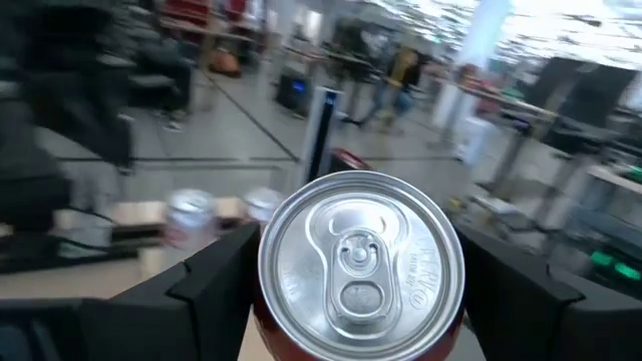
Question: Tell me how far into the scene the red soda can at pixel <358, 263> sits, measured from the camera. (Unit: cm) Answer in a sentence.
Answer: It's roughly 8 centimetres from the lens.

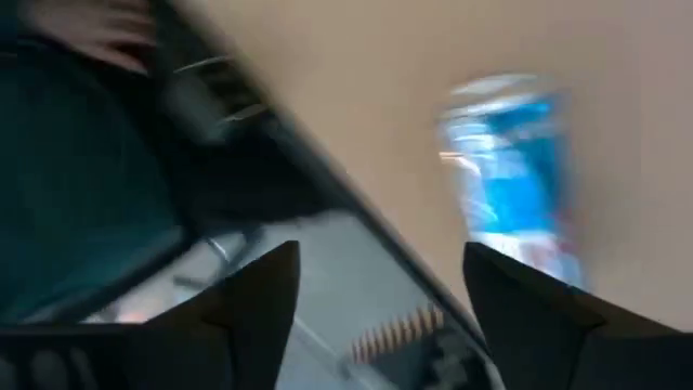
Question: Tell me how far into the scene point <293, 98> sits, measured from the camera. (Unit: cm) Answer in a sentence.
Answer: It's roughly 23 centimetres from the lens.

